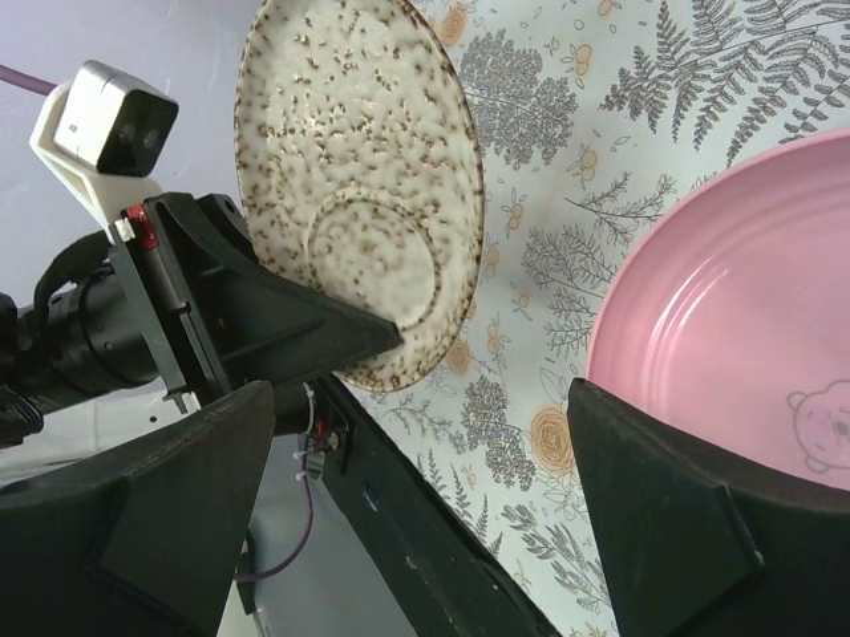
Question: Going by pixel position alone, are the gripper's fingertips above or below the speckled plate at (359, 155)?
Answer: Below.

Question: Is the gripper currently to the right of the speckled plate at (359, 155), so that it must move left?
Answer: Yes.

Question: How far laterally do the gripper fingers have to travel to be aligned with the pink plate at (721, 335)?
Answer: Right: 12.5 centimeters.

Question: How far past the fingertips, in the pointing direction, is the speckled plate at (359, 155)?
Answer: 10.7 centimeters.

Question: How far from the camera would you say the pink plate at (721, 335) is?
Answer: 21.6 centimeters.

